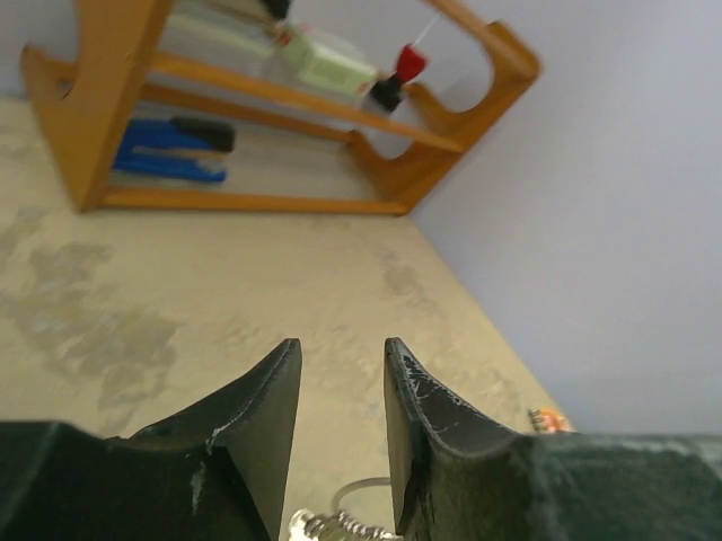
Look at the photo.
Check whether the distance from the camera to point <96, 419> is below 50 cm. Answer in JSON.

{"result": true}

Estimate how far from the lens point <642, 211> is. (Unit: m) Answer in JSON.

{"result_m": 0.597}

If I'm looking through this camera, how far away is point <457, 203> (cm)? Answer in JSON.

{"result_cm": 74.8}

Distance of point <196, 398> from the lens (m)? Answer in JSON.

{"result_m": 0.335}

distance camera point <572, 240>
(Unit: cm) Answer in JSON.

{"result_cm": 65.4}

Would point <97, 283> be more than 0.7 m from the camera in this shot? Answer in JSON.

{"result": false}

